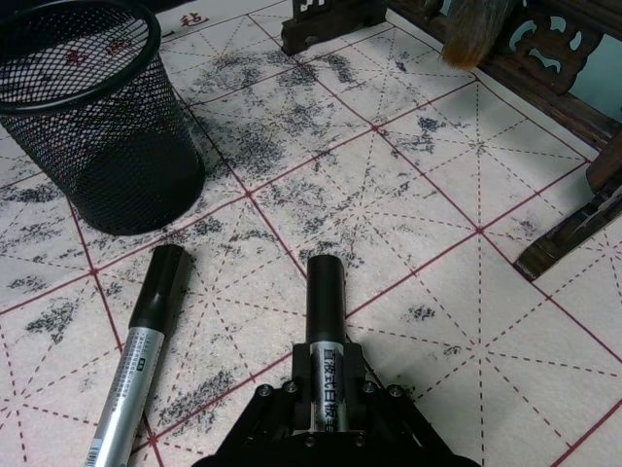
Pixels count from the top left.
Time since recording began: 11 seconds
Operator: What is the distance between the camera and pixel (208, 104) in mm? Just the number.
Robot: 289
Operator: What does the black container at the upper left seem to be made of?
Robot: It seems to be made of metal mesh.
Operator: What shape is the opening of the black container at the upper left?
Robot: Round
Operator: How far does the camera sit from the marker at (325, 291) in mm? Just the number.
Robot: 185
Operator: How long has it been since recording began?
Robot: 11 seconds
Operator: If I drew a straight line from pixel (486, 211) to the marker at (325, 291), how long would it be in mm? Just the number.
Robot: 114
Operator: Pick the nearer of pixel (486, 211) and the pen holder at (91, 147).
Robot: pen holder at (91, 147)
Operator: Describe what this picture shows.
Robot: A gripper holds a black and silver marker over a white mat with red grid lines and dark ink marks, with another marker, a black mesh cup and parts of a carved dark wooden stand nearby.
